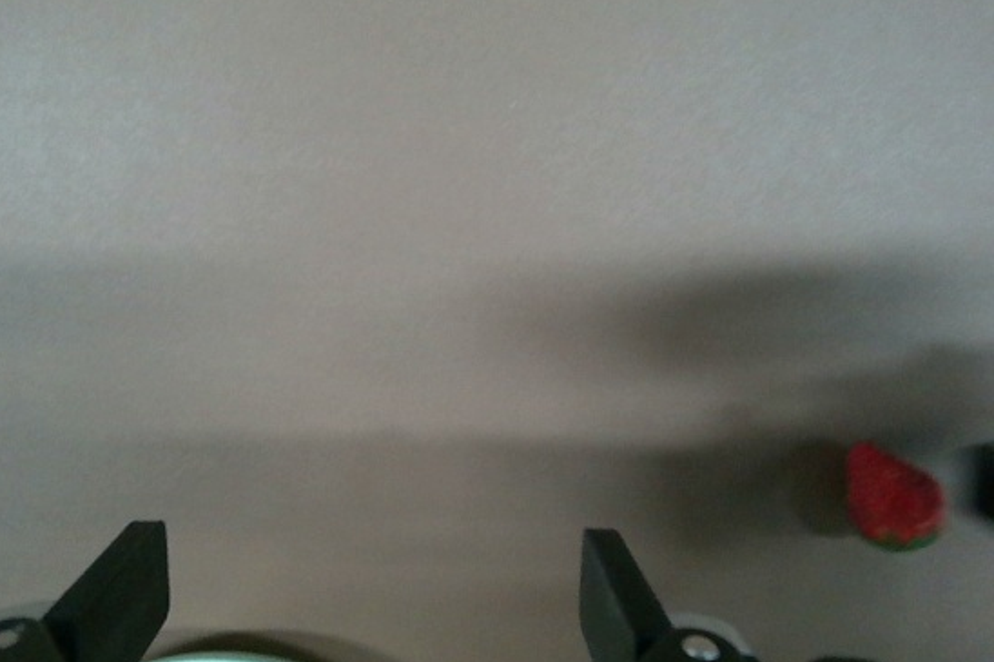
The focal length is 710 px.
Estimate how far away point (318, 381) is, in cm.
26.8
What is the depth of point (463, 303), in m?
0.263
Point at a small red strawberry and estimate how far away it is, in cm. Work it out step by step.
Location: (895, 497)
Endpoints: (867, 539), (908, 464)
Size in the image = sqrt((908 - 867)**2 + (539 - 464)**2) = 85 px
Physical size ~ 3.0 cm
Distance from the camera = focal length * physical size / size in the image = 710 * 3.0 / 85 = 25.1 cm
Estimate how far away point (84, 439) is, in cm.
27.3
